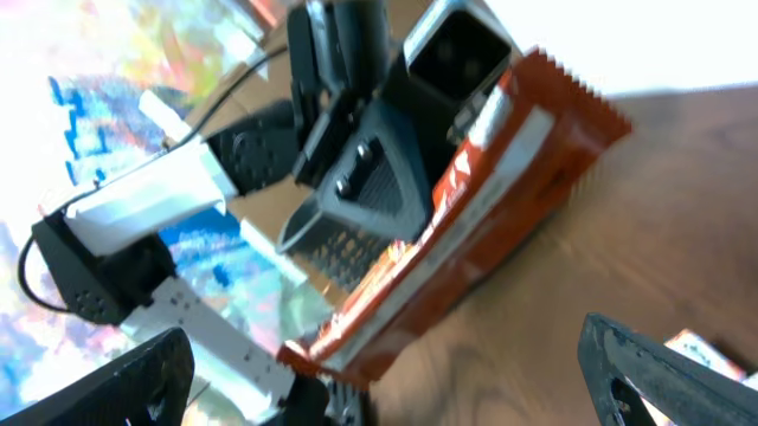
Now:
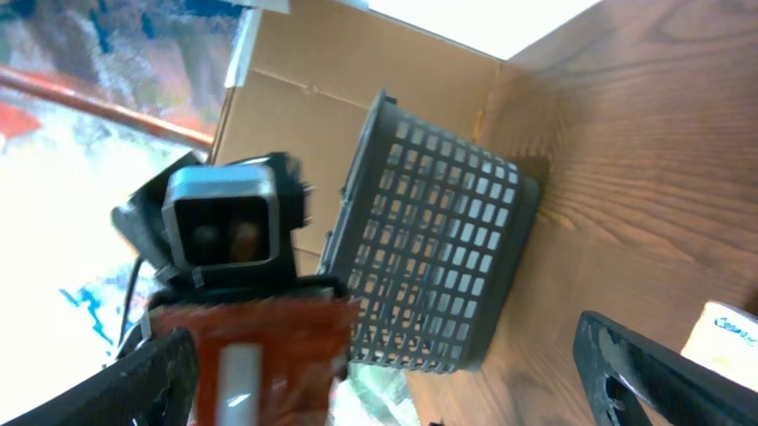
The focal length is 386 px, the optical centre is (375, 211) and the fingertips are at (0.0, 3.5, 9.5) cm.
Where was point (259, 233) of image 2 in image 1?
[477, 76]
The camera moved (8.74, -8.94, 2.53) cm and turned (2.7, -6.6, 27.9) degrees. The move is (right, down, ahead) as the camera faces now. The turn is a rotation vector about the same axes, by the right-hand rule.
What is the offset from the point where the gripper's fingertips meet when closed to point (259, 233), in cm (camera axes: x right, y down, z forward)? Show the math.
Match in image 1: (477, 76)
Lens distortion: small
Without the rotation = (477, 76) rotated by (-2.7, 6.6, -27.9) degrees = (449, 49)
Shift in x = 449 − 259 = 190 px
Pixels from centre = 449 − 375 = 74 px
Depth = (focal length × move right − pixels from centre × move ahead) / shift = (386 × 8.74 − 74 × 2.53) / 190 = (3373.64 − 187.22) / 190 = 3186.42 / 190 = 16.8 cm
Right of the camera = (x − centre x) × depth / focal length = (259 − 375) × 16.8 / 386 = -5.0 cm
Down from the camera = (y − centre y) × depth / focal length = (233 − 211) × 16.8 / 386 = 1.0 cm
From the fingertips = (right, down, depth) − fingertips = (-5.0, 1.0, 16.8) − (0.0, 3.5, 9.5) = (-5.0, -2.5, 7.3) cm
Between the fingers? no
